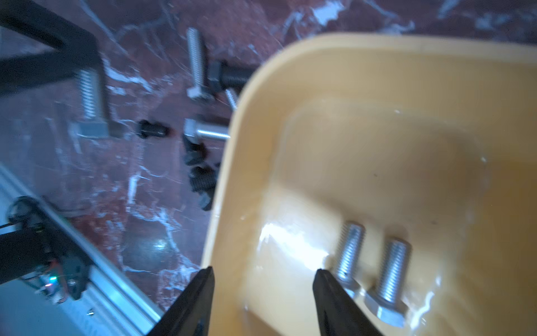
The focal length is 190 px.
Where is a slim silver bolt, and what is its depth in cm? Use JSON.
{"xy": [198, 92], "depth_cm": 17.0}
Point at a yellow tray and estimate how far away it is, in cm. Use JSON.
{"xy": [383, 131], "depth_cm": 13.6}
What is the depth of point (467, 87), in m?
0.087
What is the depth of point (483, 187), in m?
0.117
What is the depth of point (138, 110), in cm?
22.5
